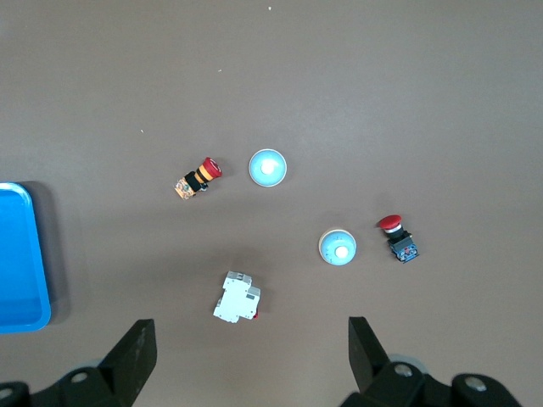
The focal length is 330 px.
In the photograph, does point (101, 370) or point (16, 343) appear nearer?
point (101, 370)

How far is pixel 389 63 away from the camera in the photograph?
1.775ft

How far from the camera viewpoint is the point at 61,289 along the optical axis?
1.948 ft

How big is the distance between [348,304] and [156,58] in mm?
541

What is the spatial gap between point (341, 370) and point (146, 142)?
54.5 centimetres

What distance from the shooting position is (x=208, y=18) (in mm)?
533

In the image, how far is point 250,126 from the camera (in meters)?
0.556

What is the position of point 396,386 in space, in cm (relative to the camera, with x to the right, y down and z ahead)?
(3.7, 5.4, 9.7)

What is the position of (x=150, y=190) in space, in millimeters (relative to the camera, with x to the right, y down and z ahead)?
(-214, -25, 570)

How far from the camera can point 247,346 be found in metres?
0.607

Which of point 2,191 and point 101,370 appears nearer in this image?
point 101,370

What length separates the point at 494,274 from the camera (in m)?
0.587

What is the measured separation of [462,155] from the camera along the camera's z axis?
0.560 metres

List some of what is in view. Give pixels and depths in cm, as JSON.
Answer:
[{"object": "white breaker", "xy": [236, 298], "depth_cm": 55.8}]

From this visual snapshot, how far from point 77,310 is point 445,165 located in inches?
27.91

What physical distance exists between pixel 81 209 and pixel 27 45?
0.283 meters

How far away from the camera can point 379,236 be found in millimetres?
580
